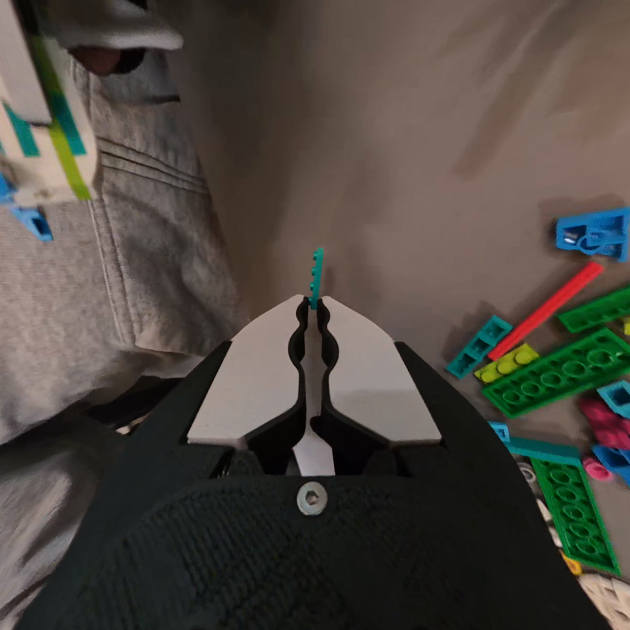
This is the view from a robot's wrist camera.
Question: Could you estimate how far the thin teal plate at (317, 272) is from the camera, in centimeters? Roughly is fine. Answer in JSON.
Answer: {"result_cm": 13}

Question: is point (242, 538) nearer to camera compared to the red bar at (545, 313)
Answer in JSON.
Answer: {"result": true}

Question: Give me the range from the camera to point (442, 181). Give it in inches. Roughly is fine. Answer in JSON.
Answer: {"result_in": 4}

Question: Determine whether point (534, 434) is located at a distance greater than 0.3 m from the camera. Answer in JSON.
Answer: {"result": false}

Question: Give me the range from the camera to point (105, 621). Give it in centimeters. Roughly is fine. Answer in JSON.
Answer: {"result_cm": 4}

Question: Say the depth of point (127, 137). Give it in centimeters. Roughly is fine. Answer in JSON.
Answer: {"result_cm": 18}

